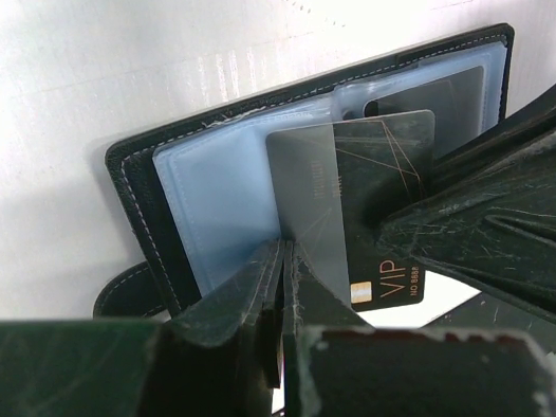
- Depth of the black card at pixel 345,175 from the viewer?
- It's about 13.8 centimeters away.
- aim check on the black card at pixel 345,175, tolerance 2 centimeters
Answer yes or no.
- no
